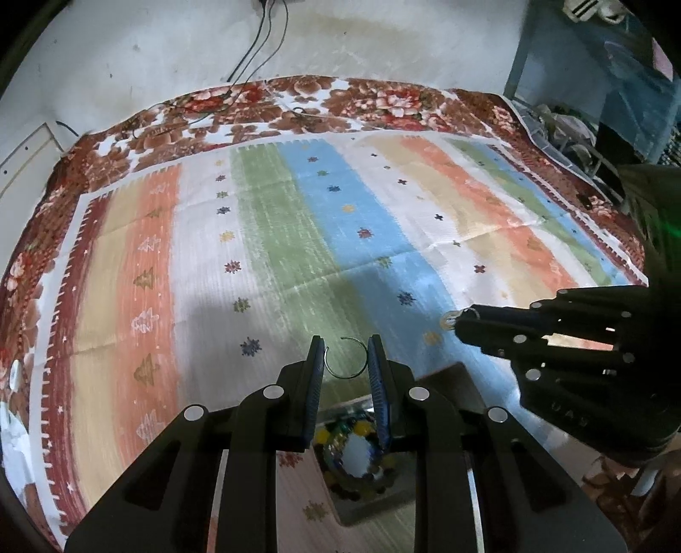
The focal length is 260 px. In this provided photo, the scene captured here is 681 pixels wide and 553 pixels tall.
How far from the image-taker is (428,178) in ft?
1.641

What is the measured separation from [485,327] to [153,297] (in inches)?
13.91

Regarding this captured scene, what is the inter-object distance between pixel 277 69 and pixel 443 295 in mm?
934

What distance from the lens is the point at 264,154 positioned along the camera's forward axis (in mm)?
492

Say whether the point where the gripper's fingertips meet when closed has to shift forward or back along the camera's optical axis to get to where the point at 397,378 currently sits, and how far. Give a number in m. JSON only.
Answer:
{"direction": "back", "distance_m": 0.039}

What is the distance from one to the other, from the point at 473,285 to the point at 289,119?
643 millimetres

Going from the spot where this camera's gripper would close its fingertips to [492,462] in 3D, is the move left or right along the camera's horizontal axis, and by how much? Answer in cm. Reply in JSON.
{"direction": "right", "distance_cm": 4.0}

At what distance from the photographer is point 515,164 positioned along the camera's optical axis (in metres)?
0.700

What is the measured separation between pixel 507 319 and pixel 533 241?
42.4 centimetres

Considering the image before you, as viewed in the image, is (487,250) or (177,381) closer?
(177,381)

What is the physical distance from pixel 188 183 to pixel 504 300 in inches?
22.94

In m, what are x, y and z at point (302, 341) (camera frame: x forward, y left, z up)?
(0.265, 0.044, -0.063)

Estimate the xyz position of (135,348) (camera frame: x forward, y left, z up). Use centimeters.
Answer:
(22.5, 24.4, -7.8)

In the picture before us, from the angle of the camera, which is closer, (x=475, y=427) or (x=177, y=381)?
(x=475, y=427)

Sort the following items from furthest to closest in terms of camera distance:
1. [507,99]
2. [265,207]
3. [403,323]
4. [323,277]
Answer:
[507,99], [265,207], [323,277], [403,323]

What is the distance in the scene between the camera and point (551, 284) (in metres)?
0.356

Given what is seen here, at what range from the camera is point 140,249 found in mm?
310

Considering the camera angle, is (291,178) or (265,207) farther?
(291,178)

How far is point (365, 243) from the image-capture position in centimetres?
36.3

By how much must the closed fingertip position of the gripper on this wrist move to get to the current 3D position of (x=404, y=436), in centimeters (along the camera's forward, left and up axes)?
(-6.5, -1.8, -1.1)

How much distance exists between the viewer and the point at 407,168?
1.695 ft

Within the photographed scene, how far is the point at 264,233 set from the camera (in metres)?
0.355

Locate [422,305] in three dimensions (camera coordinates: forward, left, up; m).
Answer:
(0.310, -0.094, -0.030)

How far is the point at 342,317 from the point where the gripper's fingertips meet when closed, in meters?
0.159

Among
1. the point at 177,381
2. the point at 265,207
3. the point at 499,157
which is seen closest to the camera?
the point at 177,381

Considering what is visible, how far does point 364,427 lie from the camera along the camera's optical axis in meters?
0.215

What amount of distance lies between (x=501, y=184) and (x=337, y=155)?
426 millimetres
